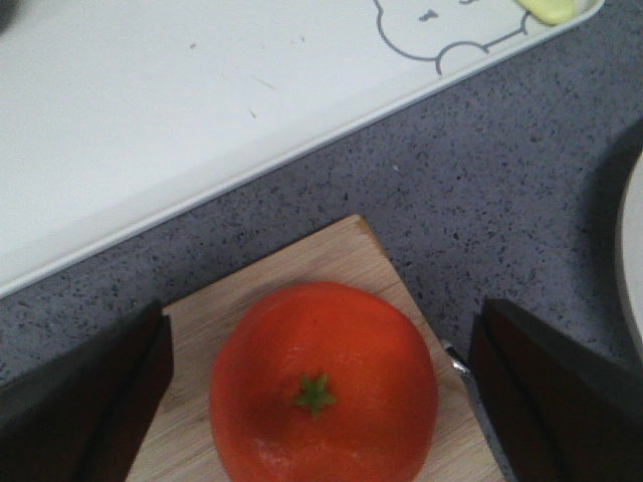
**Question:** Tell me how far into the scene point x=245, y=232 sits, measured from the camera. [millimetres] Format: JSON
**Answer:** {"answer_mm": 217}

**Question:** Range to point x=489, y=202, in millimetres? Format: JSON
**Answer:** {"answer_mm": 234}

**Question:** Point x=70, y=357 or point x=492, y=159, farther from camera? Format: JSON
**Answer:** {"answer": "point x=492, y=159"}

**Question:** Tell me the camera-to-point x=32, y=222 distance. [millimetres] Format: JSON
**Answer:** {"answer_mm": 209}

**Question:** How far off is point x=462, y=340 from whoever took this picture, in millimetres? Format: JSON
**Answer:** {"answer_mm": 211}

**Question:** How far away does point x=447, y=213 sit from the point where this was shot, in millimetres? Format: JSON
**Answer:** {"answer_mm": 230}

